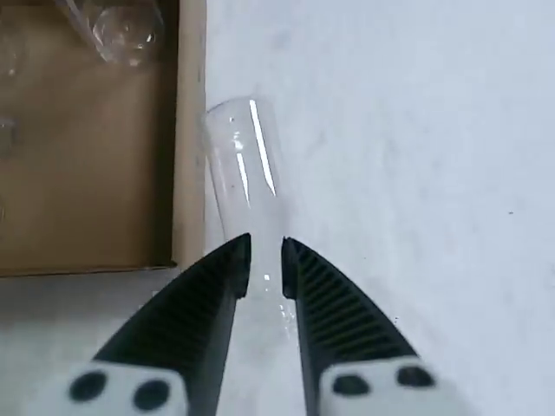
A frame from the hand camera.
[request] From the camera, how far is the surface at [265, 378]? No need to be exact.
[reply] 20 cm
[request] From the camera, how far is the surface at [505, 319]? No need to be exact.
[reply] 21 cm
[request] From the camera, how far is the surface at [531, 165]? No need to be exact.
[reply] 23 cm
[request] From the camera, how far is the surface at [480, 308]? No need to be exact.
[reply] 21 cm
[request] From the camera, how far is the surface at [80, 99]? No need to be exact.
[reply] 22 cm
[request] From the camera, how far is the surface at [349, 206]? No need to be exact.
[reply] 22 cm
